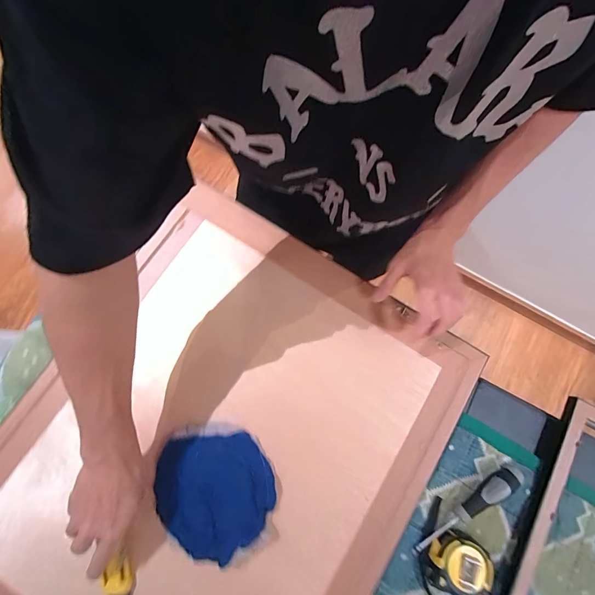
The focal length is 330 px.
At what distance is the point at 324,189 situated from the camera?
1.514 ft

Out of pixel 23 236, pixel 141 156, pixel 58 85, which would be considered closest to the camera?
pixel 58 85

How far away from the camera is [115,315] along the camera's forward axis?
0.993ft

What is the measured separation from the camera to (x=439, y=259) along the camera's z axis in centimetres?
40.6

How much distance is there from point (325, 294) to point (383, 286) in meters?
0.088

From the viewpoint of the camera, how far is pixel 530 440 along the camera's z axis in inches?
18.53

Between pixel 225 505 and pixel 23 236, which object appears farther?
pixel 23 236

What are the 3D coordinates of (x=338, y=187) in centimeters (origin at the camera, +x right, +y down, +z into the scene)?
(5.4, -14.4, 43.3)

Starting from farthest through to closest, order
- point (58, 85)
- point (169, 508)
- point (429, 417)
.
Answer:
point (429, 417) > point (169, 508) > point (58, 85)

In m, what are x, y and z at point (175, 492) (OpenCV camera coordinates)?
(-0.153, 0.244, 0.413)

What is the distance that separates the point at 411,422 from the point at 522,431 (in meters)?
0.169

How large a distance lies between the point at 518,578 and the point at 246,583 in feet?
1.113

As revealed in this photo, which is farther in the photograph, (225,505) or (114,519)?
(225,505)

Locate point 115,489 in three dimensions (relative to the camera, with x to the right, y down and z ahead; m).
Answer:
(-0.189, 0.199, 0.341)

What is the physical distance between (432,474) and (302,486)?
17.6cm

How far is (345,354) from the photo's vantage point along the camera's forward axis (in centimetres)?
48.2

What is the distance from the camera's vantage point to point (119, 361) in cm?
32.3

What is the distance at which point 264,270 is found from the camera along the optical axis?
19.01 inches

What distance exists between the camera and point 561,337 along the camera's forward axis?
1.289 m

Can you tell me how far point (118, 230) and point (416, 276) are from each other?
0.330 m

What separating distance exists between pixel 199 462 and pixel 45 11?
44.1 cm

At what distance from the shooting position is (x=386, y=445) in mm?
446

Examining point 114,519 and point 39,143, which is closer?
point 39,143
